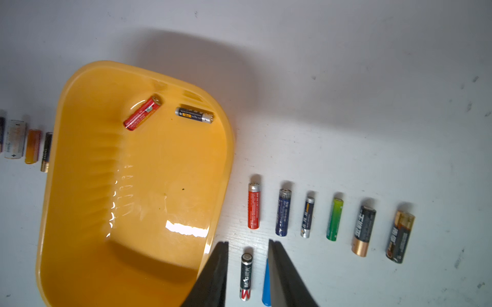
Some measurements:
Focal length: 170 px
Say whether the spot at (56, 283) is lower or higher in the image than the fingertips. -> In the image, the spot at (56, 283) appears lower than the fingertips.
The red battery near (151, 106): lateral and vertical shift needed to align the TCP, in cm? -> You'd go 10.8 centimeters left and 4.5 centimeters up.
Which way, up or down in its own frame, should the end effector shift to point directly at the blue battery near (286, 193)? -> Move down.
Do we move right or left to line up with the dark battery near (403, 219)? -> I'd say right.
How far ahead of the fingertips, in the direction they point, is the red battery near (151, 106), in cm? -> Approximately 13.2 centimeters.
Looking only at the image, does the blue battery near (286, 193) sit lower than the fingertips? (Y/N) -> N.
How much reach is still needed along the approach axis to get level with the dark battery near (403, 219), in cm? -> 6.7 centimeters forward.
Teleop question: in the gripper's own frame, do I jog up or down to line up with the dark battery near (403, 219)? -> Shift down.
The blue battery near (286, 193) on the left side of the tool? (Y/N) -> N
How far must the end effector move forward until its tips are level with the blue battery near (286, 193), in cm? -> Roughly 8.5 centimeters ahead of the tips.
